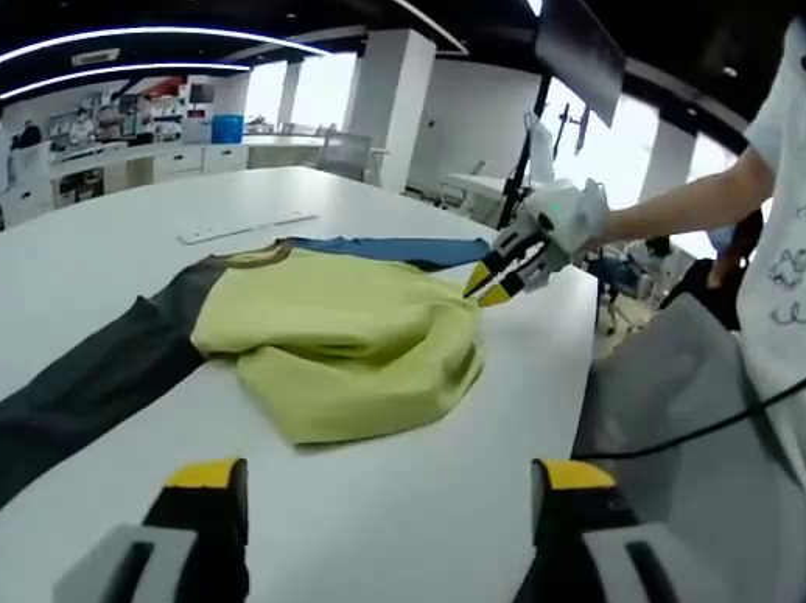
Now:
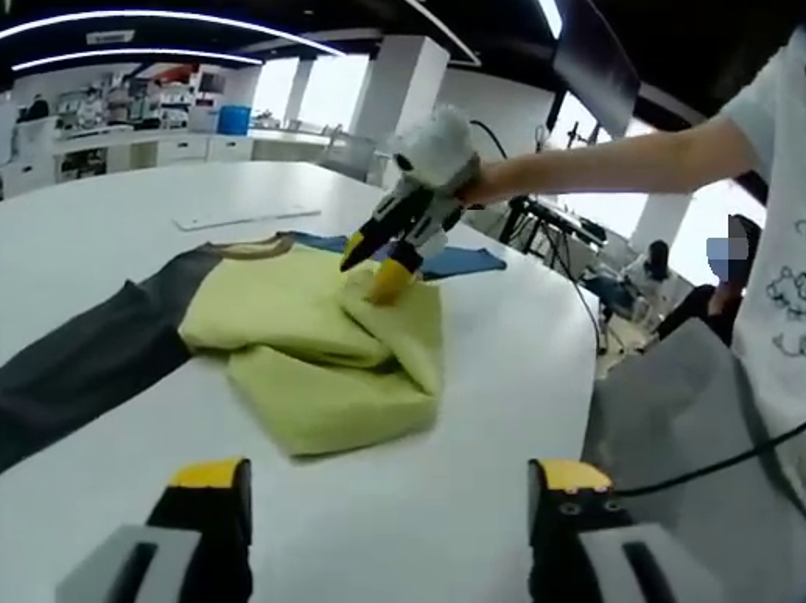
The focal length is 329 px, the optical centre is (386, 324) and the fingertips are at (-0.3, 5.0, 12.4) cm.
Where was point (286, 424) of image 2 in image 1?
[294, 419]
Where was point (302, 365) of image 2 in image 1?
[306, 363]
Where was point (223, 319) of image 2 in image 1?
[231, 325]
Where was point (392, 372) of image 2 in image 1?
[394, 360]
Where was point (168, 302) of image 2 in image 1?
[179, 313]
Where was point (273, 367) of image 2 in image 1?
[278, 366]
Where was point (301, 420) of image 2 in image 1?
[308, 414]
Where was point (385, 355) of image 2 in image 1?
[385, 343]
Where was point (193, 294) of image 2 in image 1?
[201, 304]
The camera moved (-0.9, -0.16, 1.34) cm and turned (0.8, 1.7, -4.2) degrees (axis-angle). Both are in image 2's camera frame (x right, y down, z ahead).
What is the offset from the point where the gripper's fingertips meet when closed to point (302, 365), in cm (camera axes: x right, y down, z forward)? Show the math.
In image 1: (306, 363)
Lens distortion: small
With the camera's turn undone = (306, 363) rotated by (-0.8, -1.7, 4.2) degrees = (293, 362)
Shift in x = 293 - 302 = -9 px, too small to triangulate
Estimated depth: about 23.3 cm
Right of the camera: about -6.1 cm
Down from the camera: about 3.0 cm
Offset = (right, down, depth) - fingertips = (-6.1, 3.0, 23.3) - (-0.3, 5.0, 12.4) = (-5.8, -2.0, 10.9) cm
Would the fingertips close on that exact spot? no
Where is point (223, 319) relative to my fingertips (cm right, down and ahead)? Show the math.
In image 1: (231, 325)
Lens distortion: small
With the camera's turn undone = (231, 325) rotated by (-0.8, -1.7, 4.2) degrees = (219, 318)
Shift in x = 219 - 223 = -4 px, too small to triangulate
Estimated depth: about 25.8 cm
Right of the camera: about -14.0 cm
Down from the camera: about -0.4 cm
Offset = (right, down, depth) - fingertips = (-14.0, -0.4, 25.8) - (-0.3, 5.0, 12.4) = (-13.7, -5.4, 13.4) cm
Would the fingertips close on that exact spot? no
